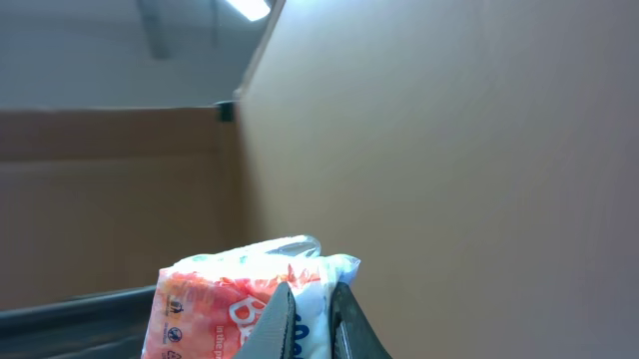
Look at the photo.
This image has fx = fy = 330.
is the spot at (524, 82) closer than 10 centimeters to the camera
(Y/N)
N
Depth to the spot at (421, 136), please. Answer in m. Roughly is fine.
Estimated at 0.31 meters.
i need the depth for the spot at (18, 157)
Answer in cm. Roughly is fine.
Depth: 79 centimeters.
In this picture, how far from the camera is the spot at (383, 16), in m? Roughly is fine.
I'd say 0.34 meters.
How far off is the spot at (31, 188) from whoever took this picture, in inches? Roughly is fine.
31 inches or so.
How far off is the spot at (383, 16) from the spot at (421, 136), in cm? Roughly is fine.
It comes to 14 centimeters.
